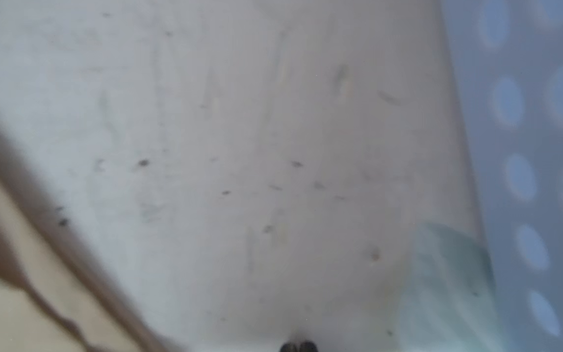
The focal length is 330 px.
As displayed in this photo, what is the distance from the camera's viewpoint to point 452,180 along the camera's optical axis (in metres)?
0.09

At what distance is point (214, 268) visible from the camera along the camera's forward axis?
9.4 cm

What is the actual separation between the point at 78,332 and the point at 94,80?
0.216 ft

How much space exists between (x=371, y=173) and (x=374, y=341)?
0.154 ft

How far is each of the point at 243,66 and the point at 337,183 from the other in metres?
0.04

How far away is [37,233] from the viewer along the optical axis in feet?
0.30

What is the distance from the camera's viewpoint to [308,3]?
0.273 feet

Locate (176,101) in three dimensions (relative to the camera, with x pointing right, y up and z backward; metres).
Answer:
(-0.027, 0.018, -0.088)

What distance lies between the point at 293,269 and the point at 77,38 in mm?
80

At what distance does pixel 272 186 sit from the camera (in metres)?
0.09

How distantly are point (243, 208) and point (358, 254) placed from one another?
1.36 inches

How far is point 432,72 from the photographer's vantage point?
0.277ft

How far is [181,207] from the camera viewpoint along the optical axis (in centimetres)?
9.2

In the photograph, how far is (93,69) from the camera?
0.285 feet

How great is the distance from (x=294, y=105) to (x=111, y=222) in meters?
0.06

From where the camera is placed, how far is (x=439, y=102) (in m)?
0.09

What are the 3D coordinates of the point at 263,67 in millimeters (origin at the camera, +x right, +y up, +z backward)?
(-4, 26, -86)

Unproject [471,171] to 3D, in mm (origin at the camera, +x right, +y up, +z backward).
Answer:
(52, 1, -88)
